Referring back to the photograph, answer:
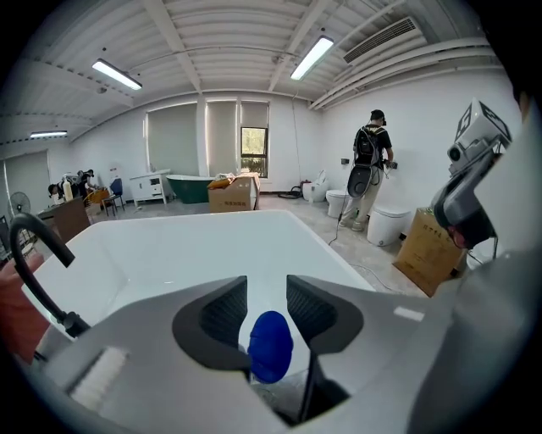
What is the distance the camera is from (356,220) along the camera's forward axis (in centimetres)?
179.7

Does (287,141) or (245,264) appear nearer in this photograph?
(245,264)

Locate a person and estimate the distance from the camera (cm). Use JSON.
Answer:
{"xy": [370, 169], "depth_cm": 130.1}

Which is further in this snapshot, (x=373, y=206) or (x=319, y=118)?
(x=319, y=118)

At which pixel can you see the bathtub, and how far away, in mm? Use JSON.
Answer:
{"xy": [170, 248], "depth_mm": 669}

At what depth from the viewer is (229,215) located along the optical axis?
2.467 feet

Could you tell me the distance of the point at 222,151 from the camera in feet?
10.203

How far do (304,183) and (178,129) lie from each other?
3710 mm

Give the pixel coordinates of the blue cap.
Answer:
[271,345]

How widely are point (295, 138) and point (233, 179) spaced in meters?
2.476

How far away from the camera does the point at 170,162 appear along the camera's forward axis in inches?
109.59

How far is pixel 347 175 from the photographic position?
272.8 cm

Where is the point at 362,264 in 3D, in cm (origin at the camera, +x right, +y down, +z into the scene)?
(98.5, 53.0, 113.1)

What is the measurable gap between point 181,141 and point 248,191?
2.632 meters

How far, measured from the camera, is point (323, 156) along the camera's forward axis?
11.400 ft

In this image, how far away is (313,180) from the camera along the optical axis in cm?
382.1

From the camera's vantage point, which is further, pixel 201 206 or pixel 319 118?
pixel 319 118

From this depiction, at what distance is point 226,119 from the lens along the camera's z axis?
282.2 cm

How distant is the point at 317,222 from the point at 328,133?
276.2 centimetres

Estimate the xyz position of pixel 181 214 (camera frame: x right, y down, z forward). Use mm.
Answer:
(-1656, 9, 2116)
